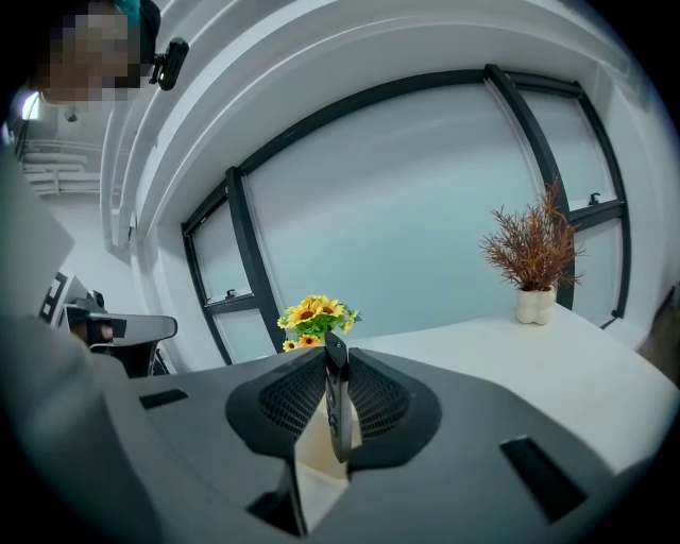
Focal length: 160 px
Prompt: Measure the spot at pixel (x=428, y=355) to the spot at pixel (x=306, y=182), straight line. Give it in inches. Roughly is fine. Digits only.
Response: 35

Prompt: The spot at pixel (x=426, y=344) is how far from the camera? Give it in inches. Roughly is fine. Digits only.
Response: 13

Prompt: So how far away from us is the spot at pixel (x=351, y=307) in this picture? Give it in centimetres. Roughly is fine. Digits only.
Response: 83

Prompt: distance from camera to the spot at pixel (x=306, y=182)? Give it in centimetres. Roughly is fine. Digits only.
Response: 78

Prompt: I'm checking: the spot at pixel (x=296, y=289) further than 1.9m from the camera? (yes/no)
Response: no

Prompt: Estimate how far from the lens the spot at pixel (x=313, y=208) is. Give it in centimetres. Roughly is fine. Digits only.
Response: 80

